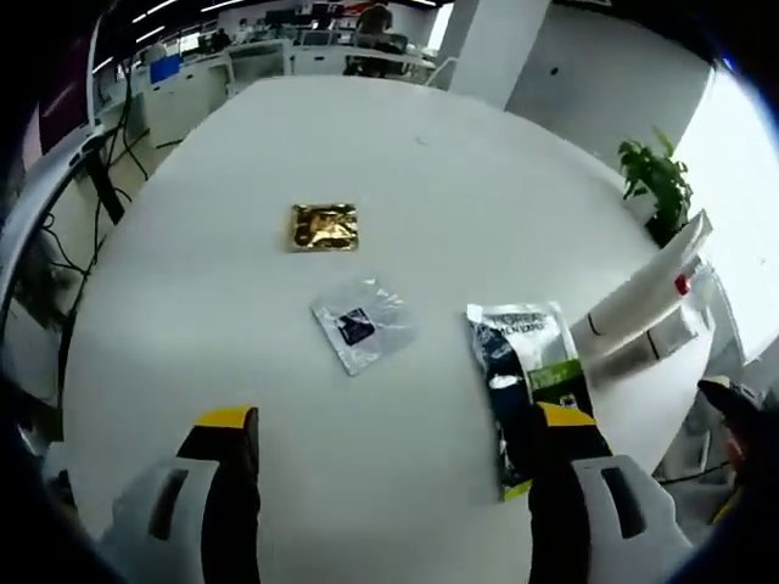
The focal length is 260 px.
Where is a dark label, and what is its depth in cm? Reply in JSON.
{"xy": [362, 324], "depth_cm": 18.4}
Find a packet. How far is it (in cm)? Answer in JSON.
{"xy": [526, 377], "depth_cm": 18.1}
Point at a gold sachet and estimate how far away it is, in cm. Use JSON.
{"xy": [324, 228], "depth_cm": 22.8}
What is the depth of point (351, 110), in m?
0.428
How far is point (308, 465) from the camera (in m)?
0.124
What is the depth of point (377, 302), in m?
0.197
